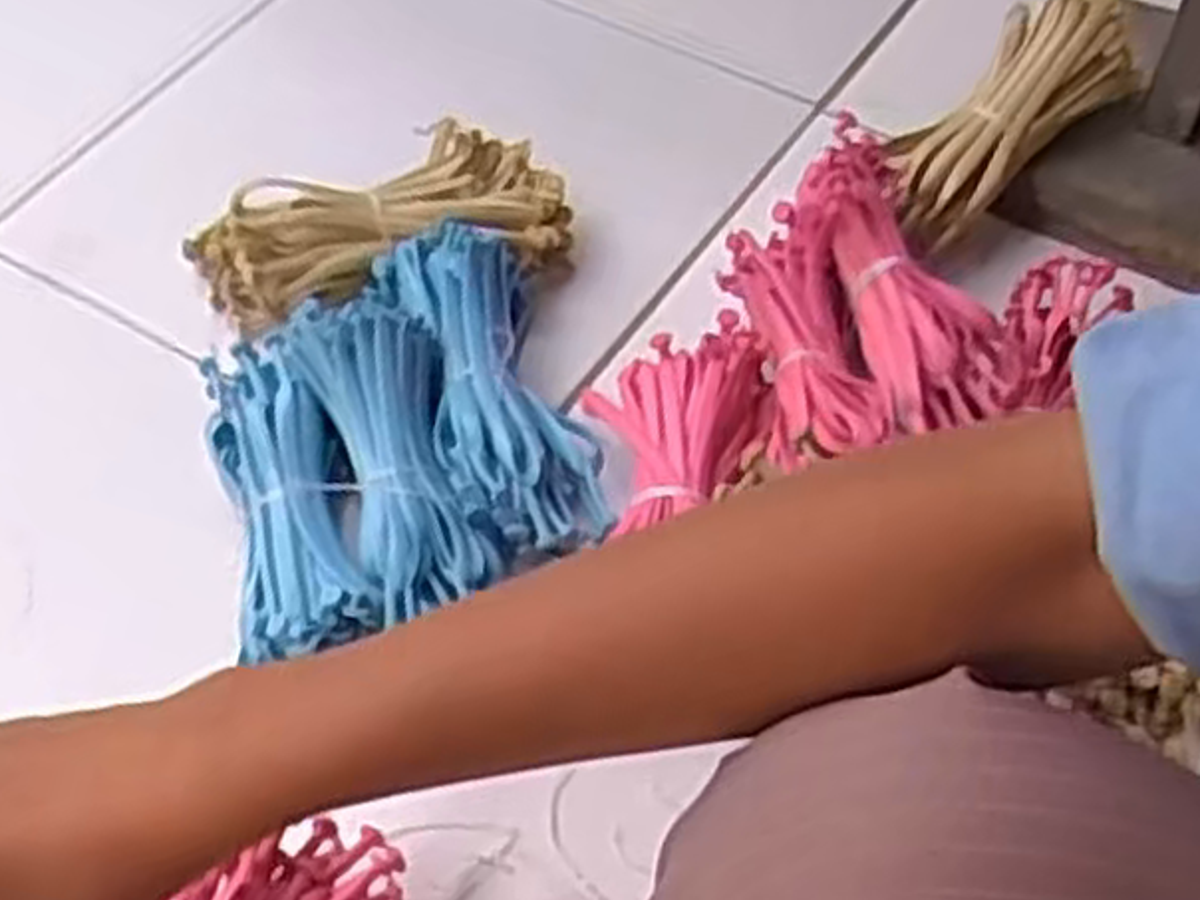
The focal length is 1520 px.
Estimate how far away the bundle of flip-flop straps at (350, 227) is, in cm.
93.1
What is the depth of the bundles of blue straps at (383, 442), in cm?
82.8
